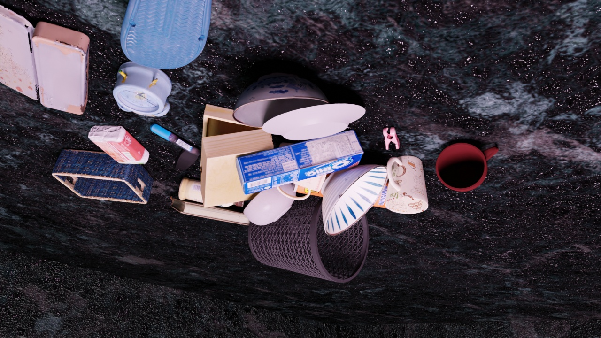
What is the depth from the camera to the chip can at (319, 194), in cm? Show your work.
Edges: (295, 192), (386, 192)
Real span across the view ≈ 20.0 cm
Apparent span = 386 − 295 = 91 px
Focal length ≈ 430 px
Distance = focal length × real span / apparent span = 430 × 20.0 / 91 = 94.5 cm
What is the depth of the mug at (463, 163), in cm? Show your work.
Edges: (437, 176), (497, 148)
Real span across the view ≈ 12.4 cm
Apparent span = √((497 − 437)² + (176 − 148)²) = 66 px
Distance = focal length × real span / apparent span = 430 × 12.4 / 66 = 80.8 cm
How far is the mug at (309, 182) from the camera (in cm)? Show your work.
Edges: (289, 143), (289, 199)
Real span across the view ≈ 11.2 cm
Apparent span = 199 − 143 = 56 px
Distance = focal length × real span / apparent span = 430 × 11.2 / 56 = 86.0 cm
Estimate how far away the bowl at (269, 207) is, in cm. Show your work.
Edges: (250, 221), (293, 184)
Real span across the view ≈ 13.0 cm
Apparent span = √((293 − 250)² + (221 − 184)²) = 57 px
Distance = focal length × real span / apparent span = 430 × 13.0 / 57 = 98.1 cm
